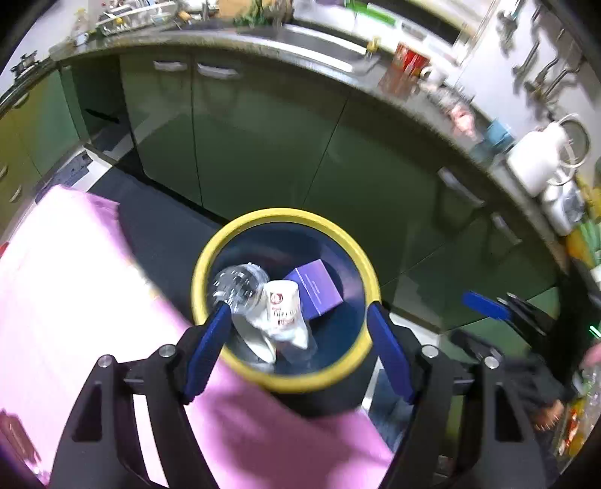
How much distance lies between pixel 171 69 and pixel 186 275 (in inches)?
30.44

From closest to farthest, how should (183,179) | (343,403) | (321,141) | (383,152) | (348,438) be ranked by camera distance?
(348,438)
(383,152)
(321,141)
(343,403)
(183,179)

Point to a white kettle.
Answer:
[537,158]

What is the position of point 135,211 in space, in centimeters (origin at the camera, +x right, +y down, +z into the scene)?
(-81.9, -17.5, 94.3)

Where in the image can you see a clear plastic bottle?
(237, 286)

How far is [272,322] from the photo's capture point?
31.4 cm

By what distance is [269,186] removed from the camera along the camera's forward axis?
26.82 inches

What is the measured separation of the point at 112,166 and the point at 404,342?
63.59 inches

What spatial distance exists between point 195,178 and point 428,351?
911mm

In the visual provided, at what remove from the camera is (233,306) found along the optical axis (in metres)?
0.27

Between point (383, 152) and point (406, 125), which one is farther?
point (383, 152)

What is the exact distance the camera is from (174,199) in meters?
1.02

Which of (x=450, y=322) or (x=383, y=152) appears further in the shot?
(x=450, y=322)

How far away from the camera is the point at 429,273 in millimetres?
678

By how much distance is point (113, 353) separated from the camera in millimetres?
141

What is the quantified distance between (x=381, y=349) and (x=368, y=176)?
19.01 inches

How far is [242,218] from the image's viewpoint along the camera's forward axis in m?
0.29

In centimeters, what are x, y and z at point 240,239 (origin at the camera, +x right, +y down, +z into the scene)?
(-7.7, -0.9, 29.9)

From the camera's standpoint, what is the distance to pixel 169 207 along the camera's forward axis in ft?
3.28

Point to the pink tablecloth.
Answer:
(75,282)

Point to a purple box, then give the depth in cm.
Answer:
(317, 288), 34.1 cm
